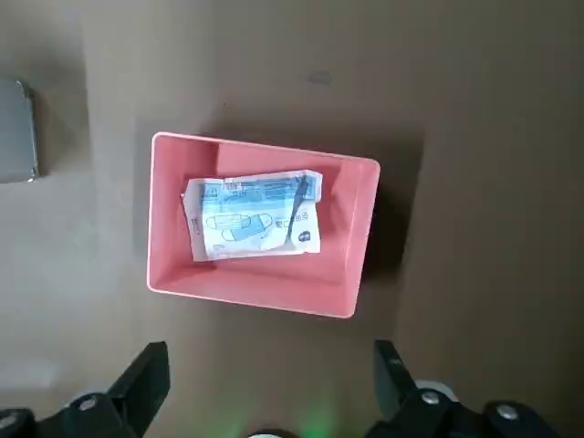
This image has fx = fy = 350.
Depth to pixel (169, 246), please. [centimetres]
59.5 cm
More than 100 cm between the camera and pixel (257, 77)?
Nope
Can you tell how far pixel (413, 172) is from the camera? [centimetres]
59.0 cm
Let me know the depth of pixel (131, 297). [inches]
26.1 in
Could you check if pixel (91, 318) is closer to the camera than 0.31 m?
Nope
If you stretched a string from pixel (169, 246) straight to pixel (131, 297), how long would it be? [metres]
0.155 m
